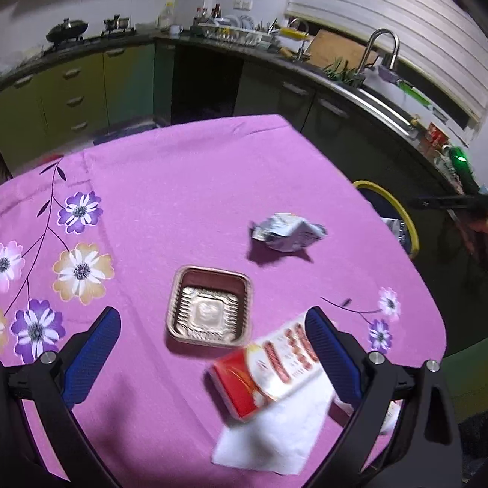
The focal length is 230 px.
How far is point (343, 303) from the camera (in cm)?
23.8
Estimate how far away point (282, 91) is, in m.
0.790
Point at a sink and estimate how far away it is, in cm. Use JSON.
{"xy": [387, 111], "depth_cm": 71.8}
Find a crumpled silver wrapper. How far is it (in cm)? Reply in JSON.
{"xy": [286, 232], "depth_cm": 23.2}
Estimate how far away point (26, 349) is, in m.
0.160
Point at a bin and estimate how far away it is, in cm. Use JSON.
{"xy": [398, 222], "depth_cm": 43.8}
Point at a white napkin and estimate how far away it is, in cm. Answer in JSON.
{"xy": [271, 439], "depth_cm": 14.8}
